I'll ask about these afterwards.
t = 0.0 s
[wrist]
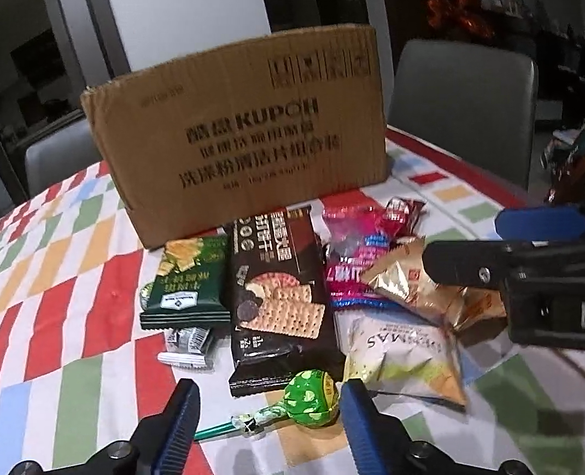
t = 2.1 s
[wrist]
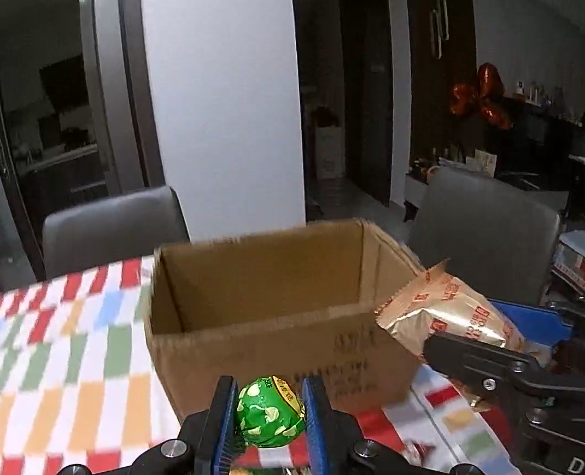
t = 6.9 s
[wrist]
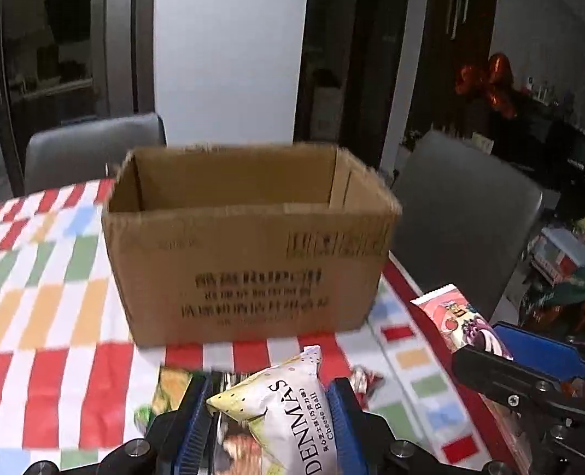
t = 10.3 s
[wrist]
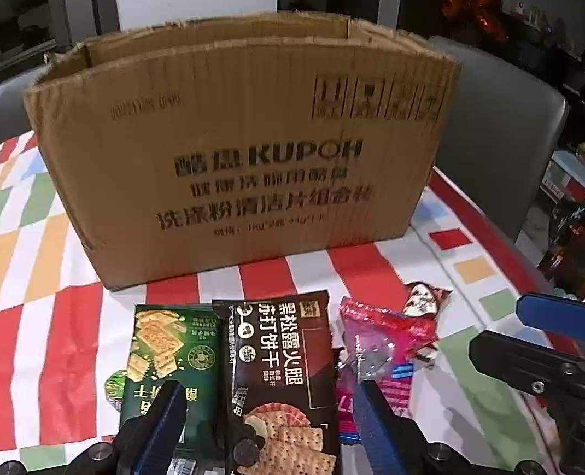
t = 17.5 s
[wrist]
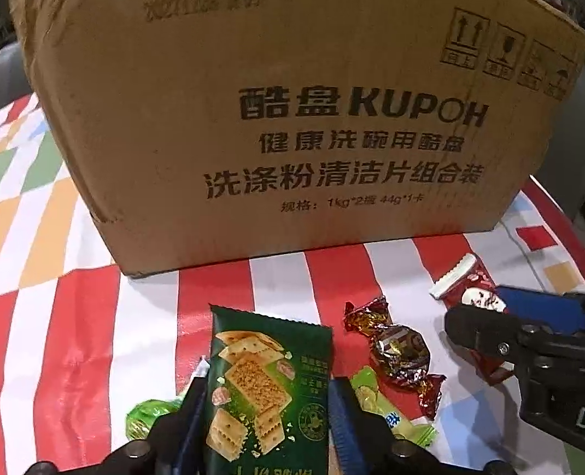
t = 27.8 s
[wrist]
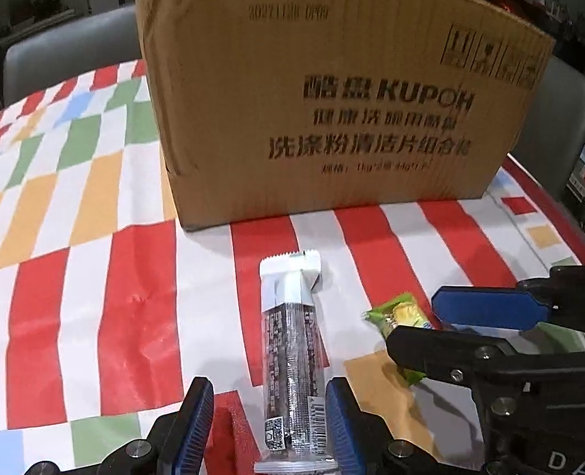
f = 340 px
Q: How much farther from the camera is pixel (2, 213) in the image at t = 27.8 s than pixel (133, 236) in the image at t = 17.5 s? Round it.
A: 7 cm
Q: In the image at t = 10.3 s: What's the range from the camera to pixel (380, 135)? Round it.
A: 18 cm
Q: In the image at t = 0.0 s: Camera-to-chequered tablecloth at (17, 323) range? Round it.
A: 23 cm
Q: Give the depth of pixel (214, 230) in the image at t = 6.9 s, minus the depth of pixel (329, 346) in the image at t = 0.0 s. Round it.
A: 7 cm
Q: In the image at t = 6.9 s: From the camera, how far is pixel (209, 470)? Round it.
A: 19 cm
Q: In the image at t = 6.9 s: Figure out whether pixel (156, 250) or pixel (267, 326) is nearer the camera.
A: Pixel (156, 250)
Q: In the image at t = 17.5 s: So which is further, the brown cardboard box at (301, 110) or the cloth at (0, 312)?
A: The cloth
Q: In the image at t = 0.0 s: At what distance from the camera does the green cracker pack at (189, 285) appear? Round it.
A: 18 cm
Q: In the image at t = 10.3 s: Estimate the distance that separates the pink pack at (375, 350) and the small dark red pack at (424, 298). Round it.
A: 6 cm
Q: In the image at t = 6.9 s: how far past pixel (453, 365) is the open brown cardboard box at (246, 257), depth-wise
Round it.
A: 12 cm
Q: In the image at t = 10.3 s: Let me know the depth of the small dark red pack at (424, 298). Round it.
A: 20 cm
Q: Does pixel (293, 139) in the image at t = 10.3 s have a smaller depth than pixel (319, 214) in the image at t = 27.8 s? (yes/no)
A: Yes
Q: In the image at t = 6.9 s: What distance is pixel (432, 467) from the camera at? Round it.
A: 6 cm
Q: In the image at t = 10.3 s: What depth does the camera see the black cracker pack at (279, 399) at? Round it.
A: 14 cm
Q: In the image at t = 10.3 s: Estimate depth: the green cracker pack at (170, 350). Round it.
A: 15 cm
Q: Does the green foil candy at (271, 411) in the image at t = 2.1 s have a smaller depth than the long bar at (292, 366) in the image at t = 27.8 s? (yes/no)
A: Yes
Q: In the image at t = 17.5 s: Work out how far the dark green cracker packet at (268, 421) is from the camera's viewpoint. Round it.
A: 9 cm
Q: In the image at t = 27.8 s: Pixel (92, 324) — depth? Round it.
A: 15 cm
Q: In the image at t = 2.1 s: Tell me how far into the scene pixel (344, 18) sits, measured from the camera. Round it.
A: 291 cm
